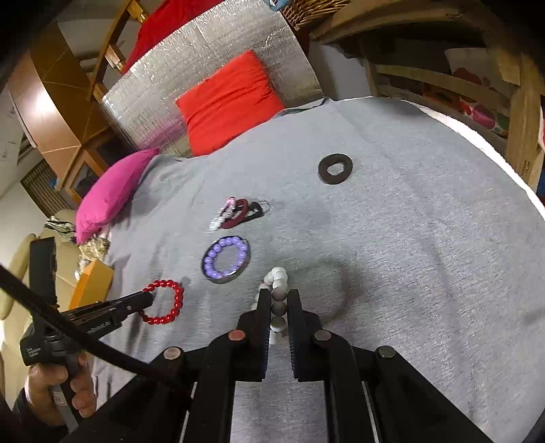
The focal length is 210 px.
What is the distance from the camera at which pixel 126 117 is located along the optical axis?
0.736 m

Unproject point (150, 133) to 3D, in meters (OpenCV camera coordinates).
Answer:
(-0.650, -0.552, 0.838)

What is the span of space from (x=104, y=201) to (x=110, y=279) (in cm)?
26.6

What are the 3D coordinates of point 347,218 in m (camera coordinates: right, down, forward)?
(0.069, -0.021, 0.193)

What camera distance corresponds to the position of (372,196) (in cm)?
19.4

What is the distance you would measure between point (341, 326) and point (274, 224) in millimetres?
136

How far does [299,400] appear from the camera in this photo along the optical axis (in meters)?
0.112

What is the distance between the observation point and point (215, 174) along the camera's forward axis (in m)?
0.429

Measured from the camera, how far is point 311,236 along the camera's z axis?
20.0 centimetres

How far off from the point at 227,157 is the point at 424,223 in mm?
449

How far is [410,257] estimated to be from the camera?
0.139 metres

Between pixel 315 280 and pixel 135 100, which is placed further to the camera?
pixel 135 100

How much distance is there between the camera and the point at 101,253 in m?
0.617

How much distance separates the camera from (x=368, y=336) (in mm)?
121

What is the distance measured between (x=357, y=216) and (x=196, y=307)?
190 millimetres

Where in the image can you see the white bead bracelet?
(277, 276)

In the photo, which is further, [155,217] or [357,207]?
[155,217]

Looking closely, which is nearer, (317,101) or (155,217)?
(155,217)
